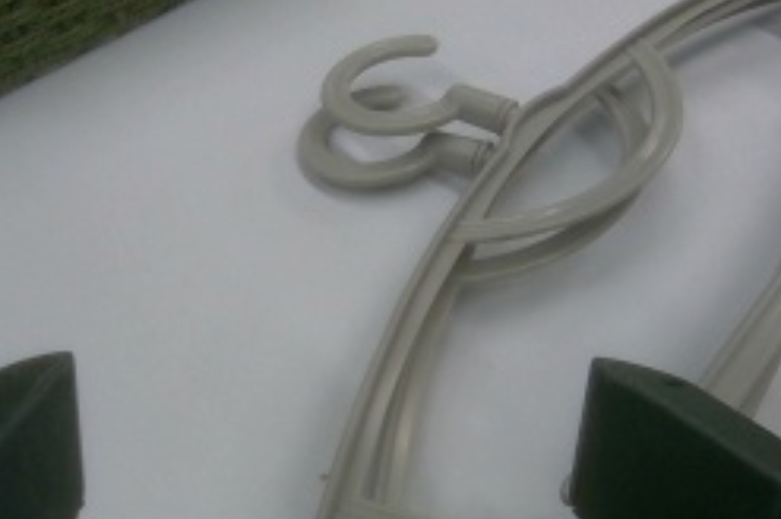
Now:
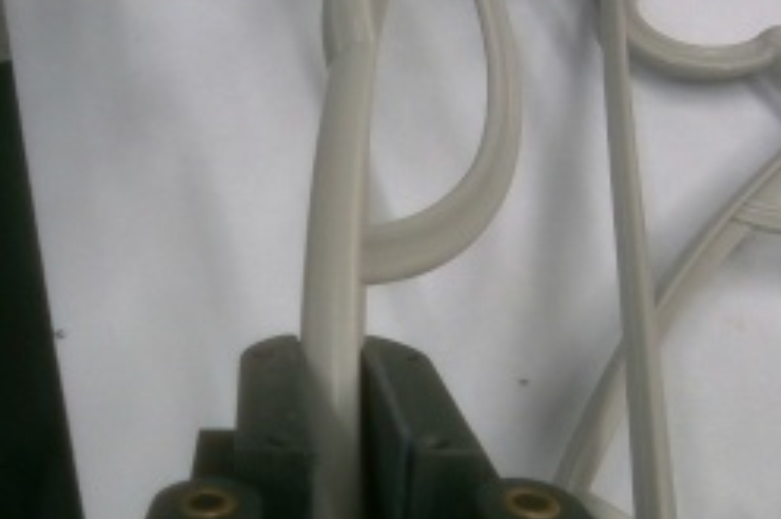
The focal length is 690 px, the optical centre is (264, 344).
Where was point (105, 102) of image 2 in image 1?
out of view
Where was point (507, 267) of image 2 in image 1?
[285, 384]
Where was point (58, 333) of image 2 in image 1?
out of view
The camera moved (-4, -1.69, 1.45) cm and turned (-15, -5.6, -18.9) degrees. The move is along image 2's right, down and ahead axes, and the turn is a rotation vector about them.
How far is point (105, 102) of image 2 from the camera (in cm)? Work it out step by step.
In image 1: out of view, so can't triangulate
Depth by eye ≈ 24.3 cm
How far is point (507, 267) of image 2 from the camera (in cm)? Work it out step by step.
In image 1: (285, 384)
Lens distortion: small
Without the rotation = (285, 384) rotated by (15, 5.6, 18.9) degrees = (369, 220)
Parallax in x = 369 - 507 = -138 px
Pixels from centre = 369 - 264 = 105 px
Depth = (focal length * move right - pixels from centre * move ahead) / parallax = (690 * (-4) - 105 * 1.45) / (-138) = (-2760 - 152.25) / (-138) = -2912.25 / (-138) = 21.1 cm
